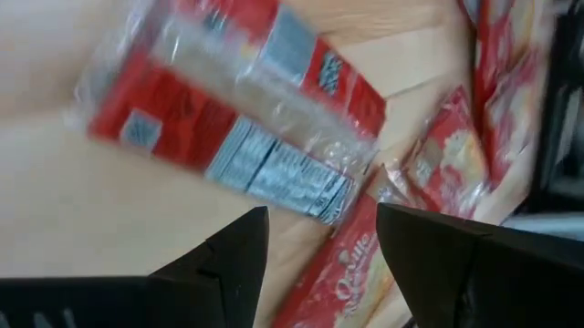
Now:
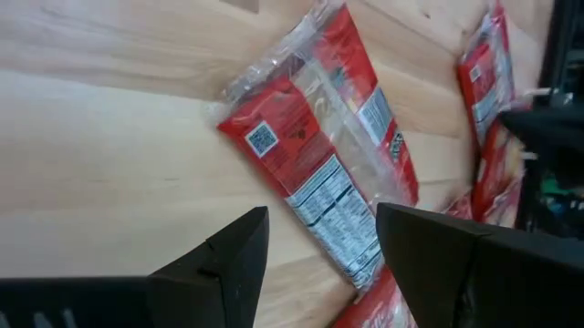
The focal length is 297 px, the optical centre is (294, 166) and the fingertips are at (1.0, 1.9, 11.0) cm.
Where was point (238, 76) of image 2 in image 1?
[85, 67]
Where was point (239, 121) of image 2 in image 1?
[106, 119]
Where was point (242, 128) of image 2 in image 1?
[112, 126]
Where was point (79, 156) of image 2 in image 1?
out of view
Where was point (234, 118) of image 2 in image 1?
[99, 119]
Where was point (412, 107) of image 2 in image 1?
[358, 9]
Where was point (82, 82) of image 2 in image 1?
out of view
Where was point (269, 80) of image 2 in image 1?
[124, 61]
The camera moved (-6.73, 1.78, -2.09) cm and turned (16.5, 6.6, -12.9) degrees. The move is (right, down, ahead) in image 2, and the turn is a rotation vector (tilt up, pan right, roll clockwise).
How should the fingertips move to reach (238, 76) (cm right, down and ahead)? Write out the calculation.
Match in image 1: (85, 67)
Lens distortion: small
Corrected for the turn = (85, 67) rotated by (-16.5, -6.6, 12.9) degrees = (67, 103)
Parallax in x = 67 - 238 = -171 px
Pixels from centre = 67 - 294 = -227 px
Depth = (focal length * move right - pixels from centre * move ahead) / parallax = (297 * (-6.73) - (-227) * (-2.09)) / (-171) = (-1998.81 - 474.43) / (-171) = -2473.24 / (-171) = 14.5 cm
Right of the camera = (x - centre x) * depth / focal length = (238 - 294) * 14.5 / 297 = -2.7 cm
Down from the camera = (y - centre y) * depth / focal length = (76 - 166) * 14.5 / 297 = -4.4 cm
From the fingertips = (right, down, depth) - fingertips = (-2.7, -4.4, 14.5) - (1.0, 1.9, 11.0) = (-3.7, -6.3, 3.5) cm
Would the fingertips close on that exact spot? no
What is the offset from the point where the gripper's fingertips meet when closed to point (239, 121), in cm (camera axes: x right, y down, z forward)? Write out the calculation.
Match in image 1: (106, 119)
Lens distortion: small
Corrected for the turn = (106, 119) rotated by (-16.5, -6.6, 12.9) degrees = (67, 157)
Parallax in x = 67 - 239 = -172 px
Pixels from centre = 67 - 294 = -227 px
Depth = (focal length * move right - pixels from centre * move ahead) / parallax = (297 * (-6.73) - (-227) * (-2.09)) / (-172) = (-1998.81 - 474.43) / (-172) = -2473.24 / (-172) = 14.4 cm
Right of the camera = (x - centre x) * depth / focal length = (239 - 294) * 14.4 / 297 = -2.7 cm
Down from the camera = (y - centre y) * depth / focal length = (121 - 166) * 14.4 / 297 = -2.2 cm
From the fingertips = (right, down, depth) - fingertips = (-2.7, -2.2, 14.4) - (1.0, 1.9, 11.0) = (-3.7, -4.1, 3.4) cm
Would the fingertips close on that exact spot? no
